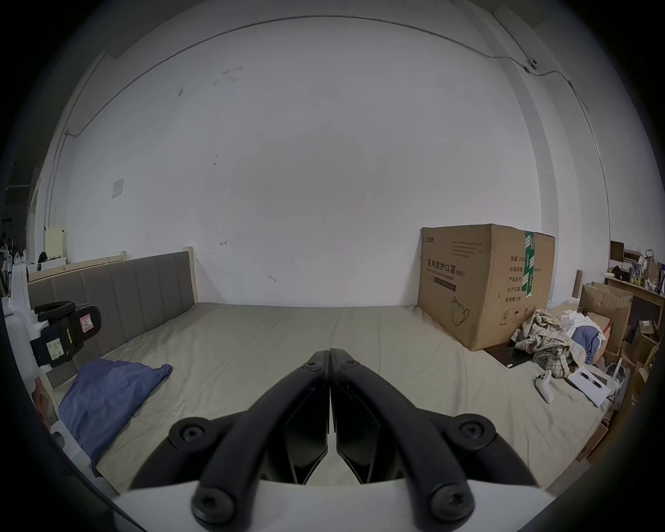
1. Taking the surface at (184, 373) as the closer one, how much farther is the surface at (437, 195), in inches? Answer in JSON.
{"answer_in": 24.9}
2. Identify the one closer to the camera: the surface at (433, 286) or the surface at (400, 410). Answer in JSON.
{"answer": "surface at (400, 410)"}
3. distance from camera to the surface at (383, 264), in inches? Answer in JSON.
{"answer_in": 45.5}
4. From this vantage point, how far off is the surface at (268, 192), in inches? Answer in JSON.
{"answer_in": 42.5}
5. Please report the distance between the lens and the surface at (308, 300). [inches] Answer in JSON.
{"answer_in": 46.4}
